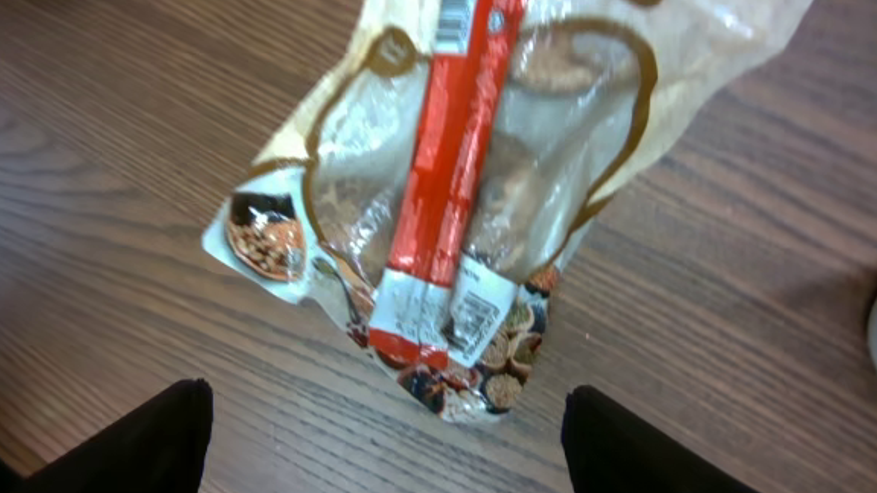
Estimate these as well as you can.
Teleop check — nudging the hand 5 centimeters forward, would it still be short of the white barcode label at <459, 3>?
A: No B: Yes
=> B
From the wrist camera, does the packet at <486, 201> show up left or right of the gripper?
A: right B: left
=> A
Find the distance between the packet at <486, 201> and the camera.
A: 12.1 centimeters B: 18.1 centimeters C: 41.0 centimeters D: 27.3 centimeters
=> B
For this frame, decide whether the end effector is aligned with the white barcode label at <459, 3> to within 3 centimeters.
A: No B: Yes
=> A
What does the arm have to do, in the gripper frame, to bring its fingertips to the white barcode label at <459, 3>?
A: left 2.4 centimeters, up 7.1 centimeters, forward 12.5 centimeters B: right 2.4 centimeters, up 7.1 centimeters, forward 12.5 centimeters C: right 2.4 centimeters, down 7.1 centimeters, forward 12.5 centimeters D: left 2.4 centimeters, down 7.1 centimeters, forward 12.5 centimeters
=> B
